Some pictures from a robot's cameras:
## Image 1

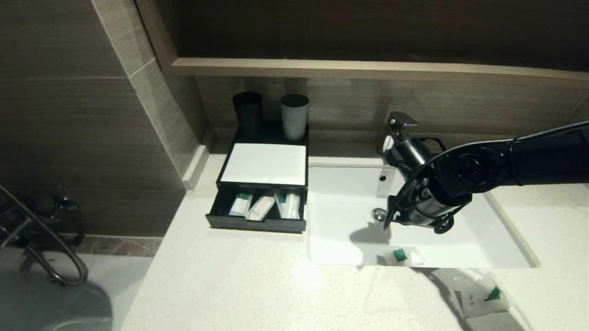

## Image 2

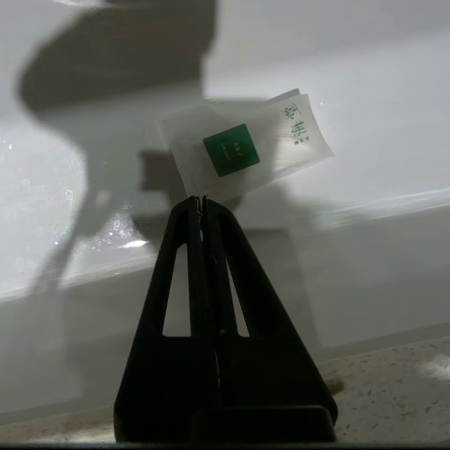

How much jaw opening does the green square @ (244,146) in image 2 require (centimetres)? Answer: From the image, the width of the green square @ (244,146) in image 2 is estimated at 2.8 cm.
